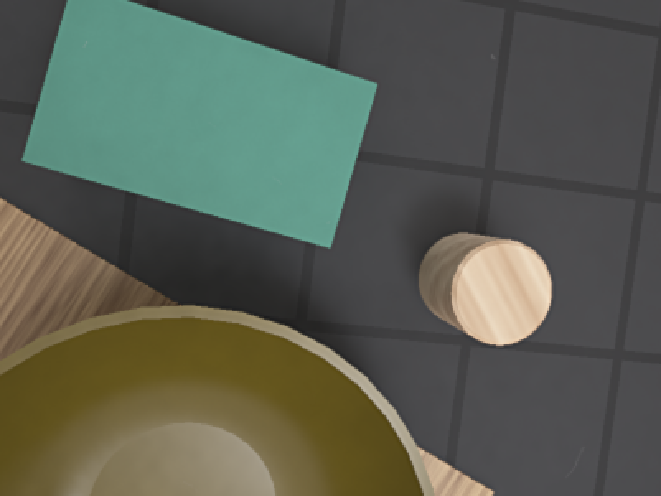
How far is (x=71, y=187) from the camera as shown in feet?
0.742

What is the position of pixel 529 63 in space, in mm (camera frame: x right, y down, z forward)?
(69, -64, 244)

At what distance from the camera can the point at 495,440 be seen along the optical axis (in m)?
0.252

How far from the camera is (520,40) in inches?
9.56

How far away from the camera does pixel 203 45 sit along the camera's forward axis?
0.185 metres

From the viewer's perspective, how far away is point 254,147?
0.620 feet

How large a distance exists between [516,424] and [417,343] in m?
0.047

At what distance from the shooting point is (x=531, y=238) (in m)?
0.248

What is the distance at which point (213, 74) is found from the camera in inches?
7.33

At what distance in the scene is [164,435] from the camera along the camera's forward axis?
230 millimetres

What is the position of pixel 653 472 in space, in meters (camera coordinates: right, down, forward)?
(0.120, 0.083, 0.262)
